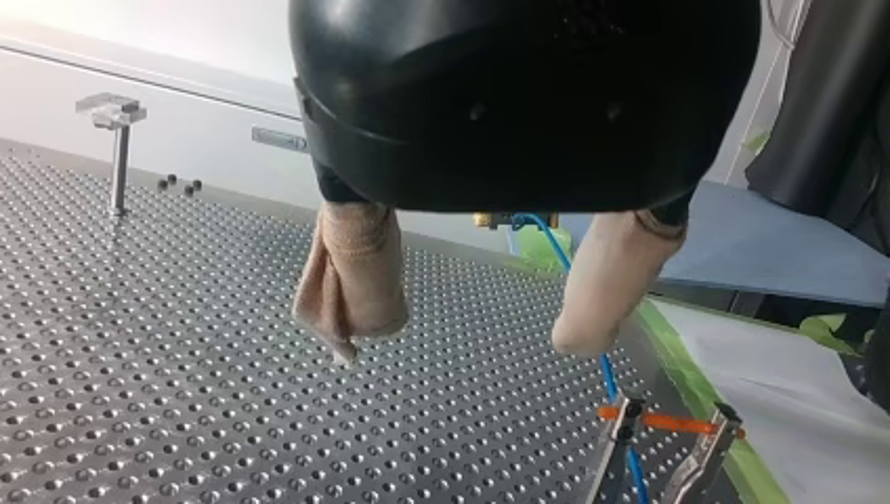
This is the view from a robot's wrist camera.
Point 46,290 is 0 mm above the table.
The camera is 239 mm above the table.
